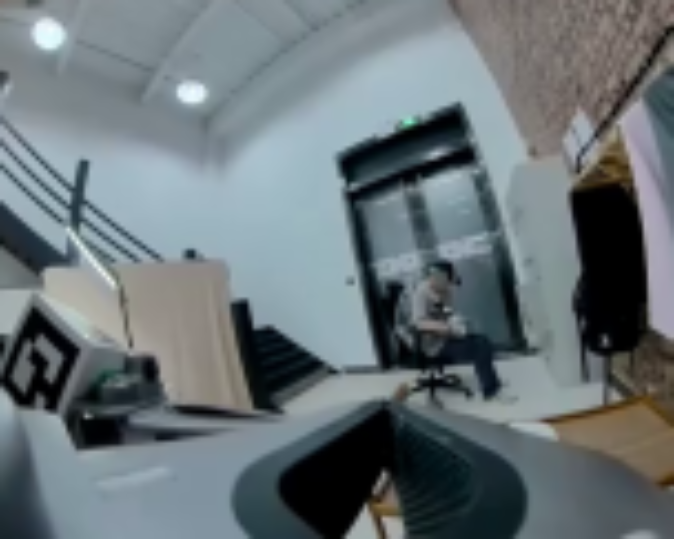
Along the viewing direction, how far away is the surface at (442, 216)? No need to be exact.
2.9 m

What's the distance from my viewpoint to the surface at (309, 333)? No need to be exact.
3.8 m

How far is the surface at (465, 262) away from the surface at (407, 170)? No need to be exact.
1.5 m

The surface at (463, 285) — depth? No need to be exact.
2.8 m

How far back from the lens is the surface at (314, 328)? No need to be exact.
3.8 m

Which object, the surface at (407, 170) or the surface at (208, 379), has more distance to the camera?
the surface at (407, 170)

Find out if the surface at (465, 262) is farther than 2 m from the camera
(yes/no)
yes

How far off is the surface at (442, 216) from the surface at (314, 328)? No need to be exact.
2.5 m

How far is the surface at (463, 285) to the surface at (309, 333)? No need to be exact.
2.4 m

